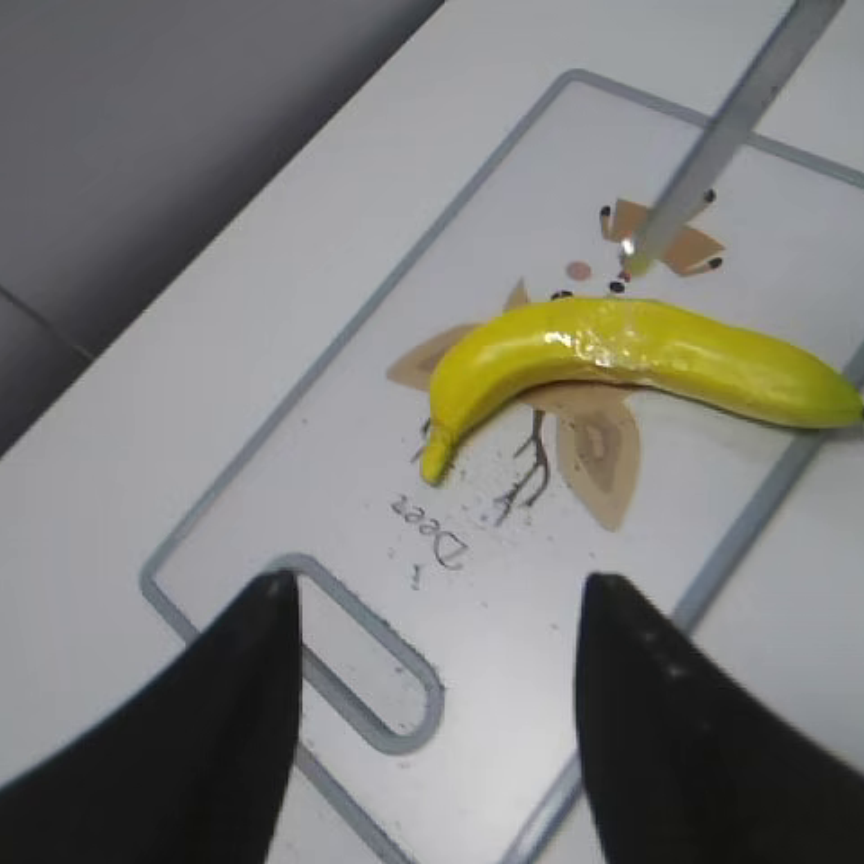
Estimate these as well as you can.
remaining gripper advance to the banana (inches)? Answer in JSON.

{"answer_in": 10.7}

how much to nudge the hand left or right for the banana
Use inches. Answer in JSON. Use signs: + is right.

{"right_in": 3.7}

